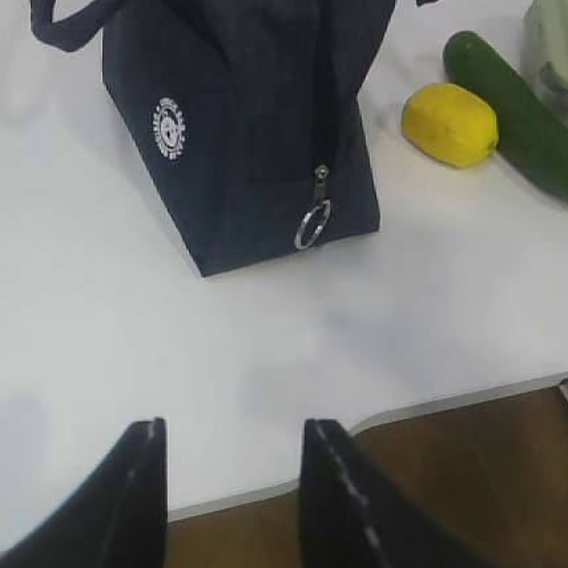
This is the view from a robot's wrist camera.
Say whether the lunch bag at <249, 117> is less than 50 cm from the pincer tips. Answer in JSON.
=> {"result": true}
